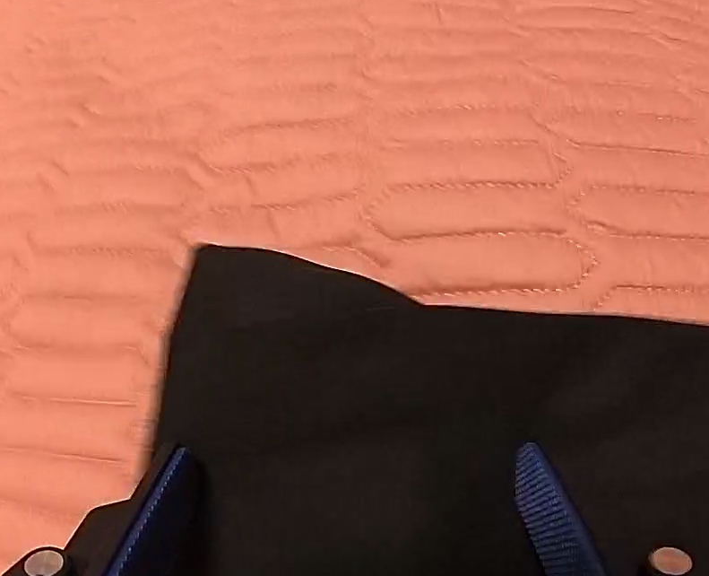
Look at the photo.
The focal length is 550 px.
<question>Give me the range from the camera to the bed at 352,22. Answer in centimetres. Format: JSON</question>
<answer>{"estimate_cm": 22.5}</answer>
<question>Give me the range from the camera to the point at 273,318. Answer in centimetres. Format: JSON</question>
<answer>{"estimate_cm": 15.3}</answer>
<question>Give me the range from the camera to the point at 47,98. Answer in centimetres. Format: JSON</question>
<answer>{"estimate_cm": 23.2}</answer>
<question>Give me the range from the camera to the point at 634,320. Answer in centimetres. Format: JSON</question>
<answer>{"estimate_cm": 14.0}</answer>
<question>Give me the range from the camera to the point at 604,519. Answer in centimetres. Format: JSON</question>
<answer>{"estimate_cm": 8.6}</answer>
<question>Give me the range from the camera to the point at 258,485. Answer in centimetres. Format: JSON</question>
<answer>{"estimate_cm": 13.0}</answer>
